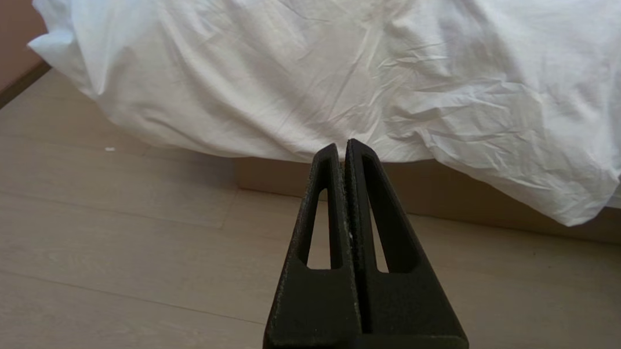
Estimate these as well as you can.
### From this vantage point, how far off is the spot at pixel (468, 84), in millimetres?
507 mm

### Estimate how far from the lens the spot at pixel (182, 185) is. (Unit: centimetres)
101.1 cm

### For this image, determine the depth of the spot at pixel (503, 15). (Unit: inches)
17.9 in

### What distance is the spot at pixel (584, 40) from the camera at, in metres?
0.442 m

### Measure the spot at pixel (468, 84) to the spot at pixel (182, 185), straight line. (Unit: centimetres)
76.1 cm

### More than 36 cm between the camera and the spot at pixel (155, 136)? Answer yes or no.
yes

